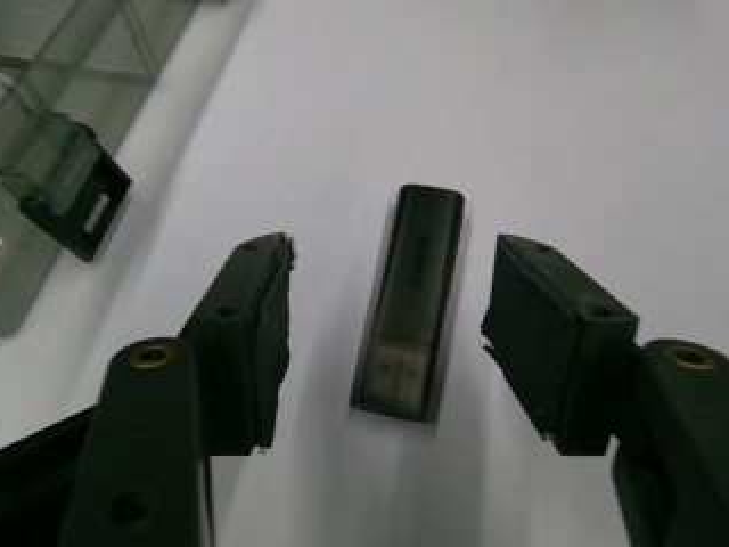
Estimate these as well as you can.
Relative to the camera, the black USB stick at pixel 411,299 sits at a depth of 0.12 m.
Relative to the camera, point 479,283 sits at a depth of 0.13 m.
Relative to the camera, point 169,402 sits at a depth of 0.06 m.
